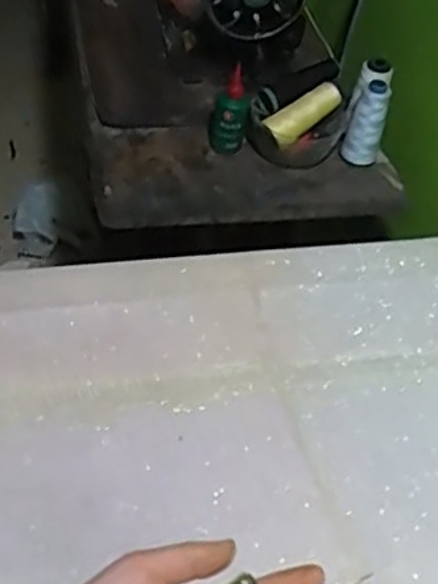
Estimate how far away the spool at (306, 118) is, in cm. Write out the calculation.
Endpoints: (271, 136), (341, 92)
Physical span: about 10.4 cm
Apparent span = sqrt((341 - 271)^2 + (136 - 92)^2) = 83 px
Focal length: about 750 px
Distance from the camera = focal length * physical span / apparent span = 750 * 10.4 / 83 = 94.0 cm
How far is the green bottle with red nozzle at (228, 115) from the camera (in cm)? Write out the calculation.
Endpoints: (238, 63), (222, 155)
Physical span: about 11.7 cm
Apparent span = sqrt((238 - 222)^2 + (155 - 63)^2) = 93 px
Distance from the camera = focal length * physical span / apparent span = 750 * 11.7 / 93 = 94.4 cm
